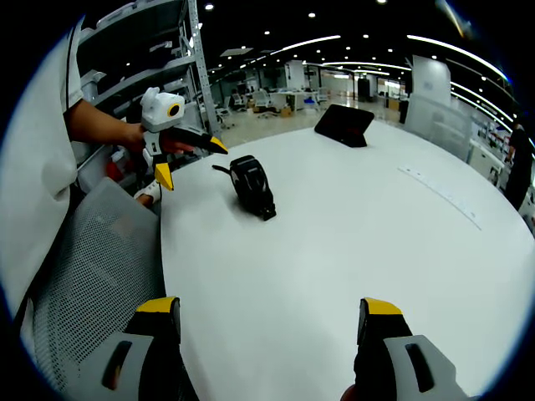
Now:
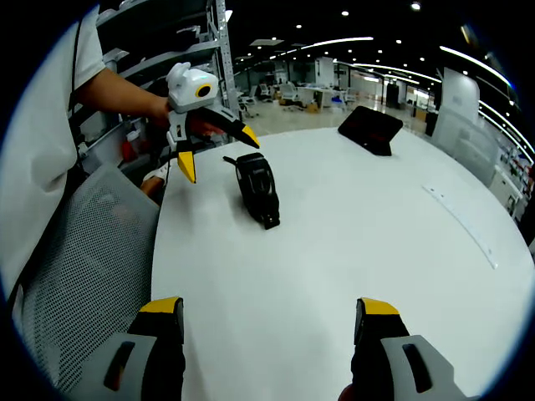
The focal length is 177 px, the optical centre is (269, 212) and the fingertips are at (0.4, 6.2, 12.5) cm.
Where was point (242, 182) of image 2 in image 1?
[237, 182]
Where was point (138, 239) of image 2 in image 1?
[142, 247]
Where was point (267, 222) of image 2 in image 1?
[265, 214]
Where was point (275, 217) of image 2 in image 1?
[271, 209]
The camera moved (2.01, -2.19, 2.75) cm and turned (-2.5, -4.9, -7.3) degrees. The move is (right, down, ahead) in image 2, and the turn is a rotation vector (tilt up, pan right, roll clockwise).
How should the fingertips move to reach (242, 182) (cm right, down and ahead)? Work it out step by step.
Same point in image 1: (237, 182)
Lens distortion: small
With the camera's turn undone = (237, 182) rotated by (2.5, 4.9, 7.3) degrees = (257, 172)
Parallax in x = 257 - 242 = 15 px
Pixels from centre = 257 - 269 = -12 px
Depth = (focal length * move right - pixels from centre * move ahead) / parallax = (177 * 2.01 - (-12) * 2.75) / 15 = (355.77 - (-33)) / 15 = 388.77 / 15 = 25.9 cm
Right of the camera = (x - centre x) * depth / focal length = (242 - 269) * 25.9 / 177 = -4.0 cm
Down from the camera = (y - centre y) * depth / focal length = (182 - 212) * 25.9 / 177 = -4.4 cm
From the fingertips = (right, down, depth) - fingertips = (-4.0, -4.4, 25.9) - (0.4, 6.2, 12.5) = (-4.4, -10.6, 13.4) cm
If I closed now, would that point be between the fingertips? no
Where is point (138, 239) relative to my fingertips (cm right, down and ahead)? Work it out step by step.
Same point in image 1: (142, 247)
Lens distortion: too large to triangulate
Depth ≈ 23.9 cm
Right of the camera ≈ -22.3 cm
Down from the camera ≈ 4.6 cm
From the fingertips = (right, down, depth) - fingertips = (-22.3, 4.6, 23.9) - (0.4, 6.2, 12.5) = (-22.7, -1.6, 11.4) cm
If I closed now, would that point be between the fingertips? no
